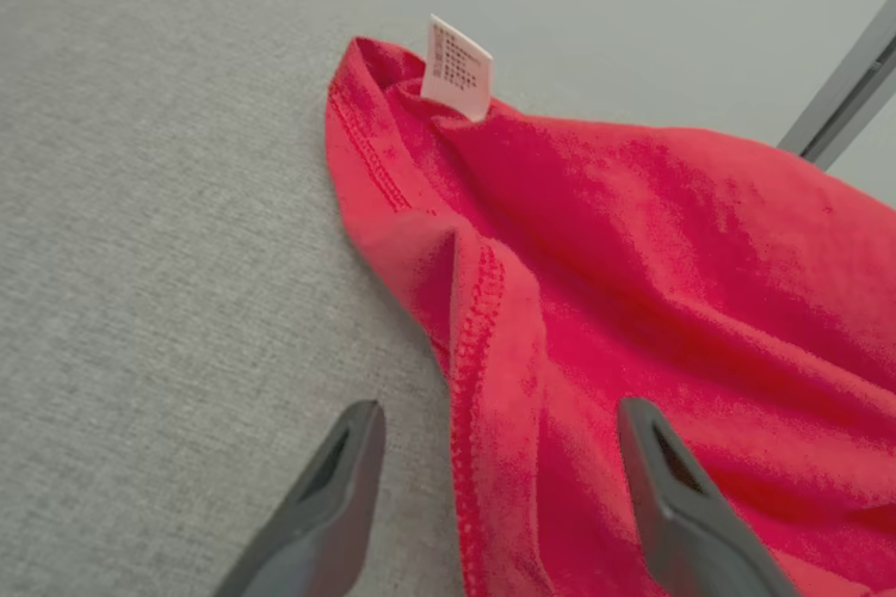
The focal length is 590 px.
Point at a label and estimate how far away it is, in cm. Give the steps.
Position in the image: (457, 68)
Endpoints: (426, 65), (491, 74)
Apparent size = sqrt((491 - 426)^2 + (74 - 65)^2) = 66 px
Real size: about 2.2 cm
Distance from the camera = focal length * real size / apparent size = 590 * 2.2 / 66 = 19.7 cm
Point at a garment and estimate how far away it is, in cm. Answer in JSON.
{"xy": [768, 278], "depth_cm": 16.7}
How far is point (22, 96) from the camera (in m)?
0.185
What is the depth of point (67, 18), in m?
0.221
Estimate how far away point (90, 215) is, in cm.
16.1
